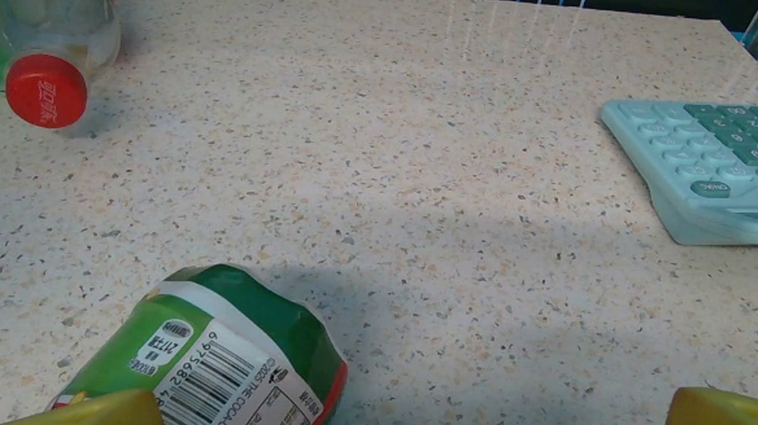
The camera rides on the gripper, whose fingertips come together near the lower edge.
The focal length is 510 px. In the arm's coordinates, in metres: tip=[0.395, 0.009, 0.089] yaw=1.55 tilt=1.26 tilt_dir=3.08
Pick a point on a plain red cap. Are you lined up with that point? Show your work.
Plain red cap: at (44, 86)
Going straight down, the gripper lands: below the image
Gap right in the image ≈ -0.155 m
Gap up in the image ≈ 0.158 m
Image right, in the arm's axes = (cos(yaw), sin(yaw)) = (cos(1.55), sin(1.55)) = (0.021, 1.000)
Image up, in the arm's axes = (-sin(yaw), cos(yaw)) = (-1.000, 0.021)
Move = gap right × image right + gap up × image up = -0.155 × (0.021, 1.000) + 0.158 × (-1.000, 0.021) = (-0.161, -0.152) m
Goal = tip + move = (0.395, 0.009) + (-0.161, -0.152) = (0.234, -0.143) m
Distance to move = √((-0.161)² + (-0.152)²) = 0.221 m
Lined up (within 0.02 m)? 0.221 ≥ 0.02, so no
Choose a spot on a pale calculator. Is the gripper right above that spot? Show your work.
Pale calculator: at (728, 170)
Going straight down, the gripper lands: below the image
Gap right in the image ≈ 0.160 m
Gap up in the image ≈ 0.150 m
Image right, in the arm's axes = (cos(yaw), sin(yaw)) = (cos(1.55), sin(1.55)) = (0.021, 1.000)
Image up, in the arm's axes = (-sin(yaw), cos(yaw)) = (-1.000, 0.021)
Move = gap right × image right + gap up × image up = 0.160 × (0.021, 1.000) + 0.150 × (-1.000, 0.021) = (-0.147, 0.163) m
Goal = tip + move = (0.395, 0.009) + (-0.147, 0.163) = (0.248, 0.172) m
Distance to move = √((-0.147)² + 0.163²) = 0.219 m
Lined up (within 0.02 m)? 0.219 ≥ 0.02, so no
